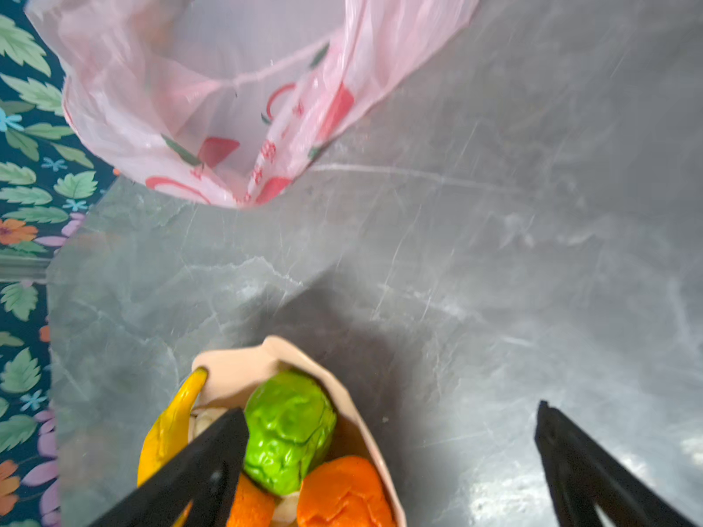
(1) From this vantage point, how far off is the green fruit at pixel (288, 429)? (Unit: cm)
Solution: Estimated at 20.3 centimeters.
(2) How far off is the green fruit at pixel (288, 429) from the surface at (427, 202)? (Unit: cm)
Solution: Close to 18.4 centimeters.
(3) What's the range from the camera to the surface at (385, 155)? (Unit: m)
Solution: Close to 0.260 meters.
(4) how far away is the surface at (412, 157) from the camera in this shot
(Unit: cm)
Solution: It's about 24.6 centimeters away.
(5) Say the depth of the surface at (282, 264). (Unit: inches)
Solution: I'd estimate 12.6 inches.
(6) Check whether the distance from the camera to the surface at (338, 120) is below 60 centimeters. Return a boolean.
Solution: true
